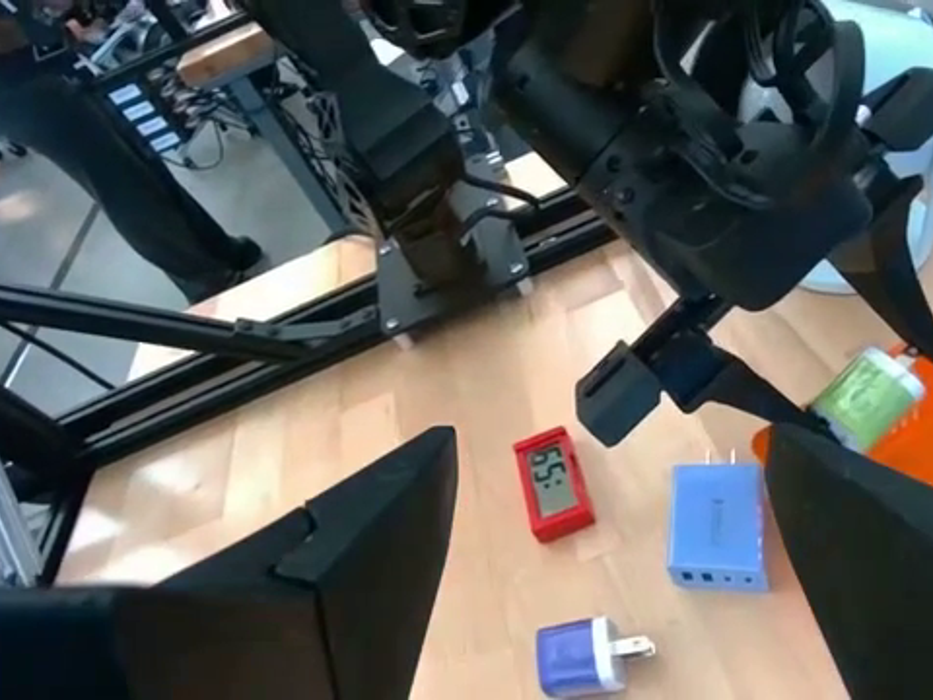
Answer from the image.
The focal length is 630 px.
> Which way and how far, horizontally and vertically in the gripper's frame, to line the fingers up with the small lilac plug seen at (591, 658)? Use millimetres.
right: 4 millimetres / down: 171 millimetres
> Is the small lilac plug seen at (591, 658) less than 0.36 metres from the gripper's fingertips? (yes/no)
yes
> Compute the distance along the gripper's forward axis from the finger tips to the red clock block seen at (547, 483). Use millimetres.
218 millimetres
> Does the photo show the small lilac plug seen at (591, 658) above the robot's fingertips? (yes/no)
no
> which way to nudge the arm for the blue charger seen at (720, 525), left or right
right
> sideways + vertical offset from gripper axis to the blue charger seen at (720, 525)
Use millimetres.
right: 66 millimetres / down: 130 millimetres
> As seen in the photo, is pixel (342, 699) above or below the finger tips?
below
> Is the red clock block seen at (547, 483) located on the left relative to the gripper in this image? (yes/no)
yes
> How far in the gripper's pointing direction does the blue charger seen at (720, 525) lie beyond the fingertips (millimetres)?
155 millimetres
